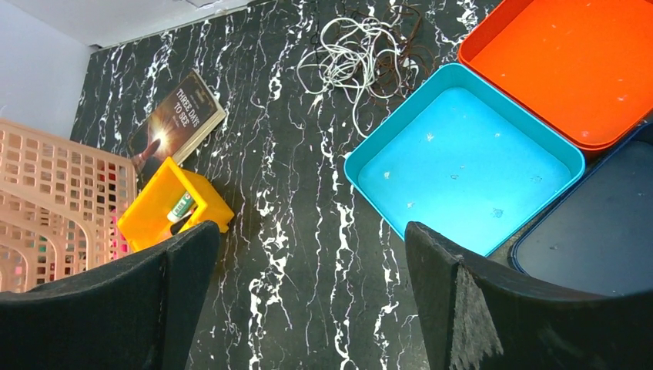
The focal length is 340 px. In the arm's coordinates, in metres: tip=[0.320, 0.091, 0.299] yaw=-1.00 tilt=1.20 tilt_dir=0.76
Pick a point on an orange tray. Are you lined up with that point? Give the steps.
Orange tray: pixel (560, 52)
Going straight down, the gripper lands at: (420, 262)
Error right in the image ≈ 0.182 m
Error up in the image ≈ 0.232 m
Image right, in the arm's axes = (cos(yaw), sin(yaw)) = (cos(-1.00), sin(-1.00)) = (0.540, -0.841)
Image up, in the arm's axes = (-sin(yaw), cos(yaw)) = (0.841, 0.540)
Move = error right × image right + error up × image up = 0.182 × (0.540, -0.841) + 0.232 × (0.841, 0.540) = (0.293, -0.028) m
New position = tip + move = (0.320, 0.091) + (0.293, -0.028) = (0.613, 0.063) m
Distance to move = √(0.293² + (-0.028)²) = 0.294 m
Lined up (within 0.02 m)? 0.294 ≥ 0.02, so no
